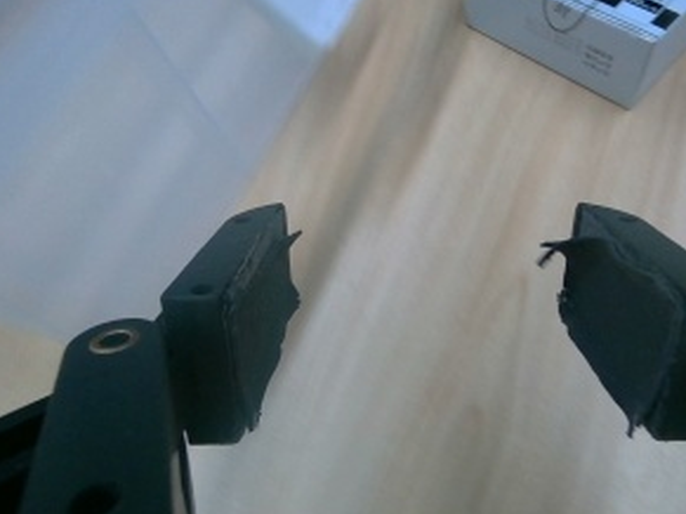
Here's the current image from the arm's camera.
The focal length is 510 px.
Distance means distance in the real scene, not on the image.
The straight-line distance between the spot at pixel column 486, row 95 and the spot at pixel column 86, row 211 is 19.1 cm.
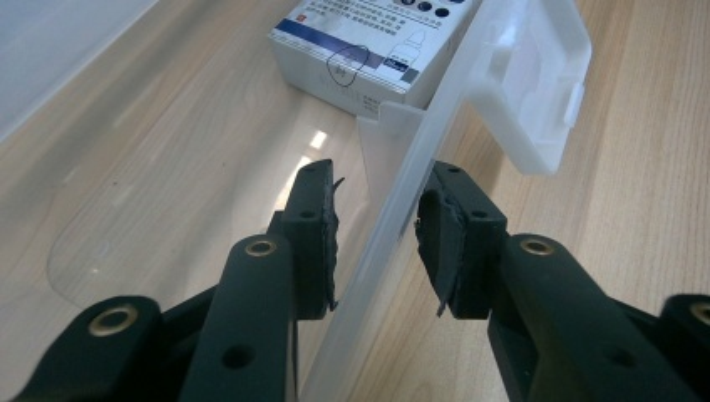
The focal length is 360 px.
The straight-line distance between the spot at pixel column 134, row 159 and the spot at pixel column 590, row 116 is 26.1 cm.
